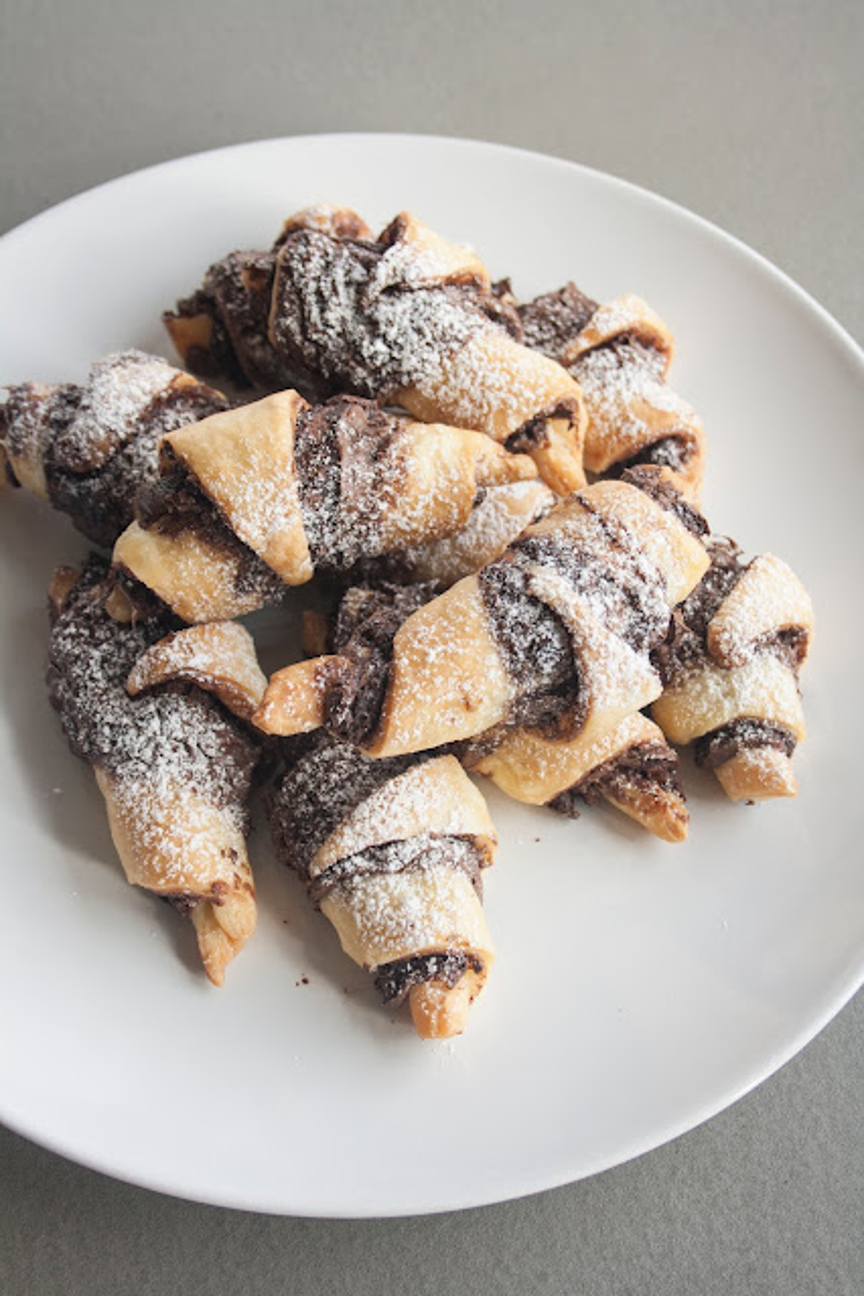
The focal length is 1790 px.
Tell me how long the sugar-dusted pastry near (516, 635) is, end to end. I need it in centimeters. 9.5cm
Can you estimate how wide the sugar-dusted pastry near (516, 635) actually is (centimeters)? 3.7cm
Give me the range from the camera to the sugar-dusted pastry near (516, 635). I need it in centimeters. 35.8cm
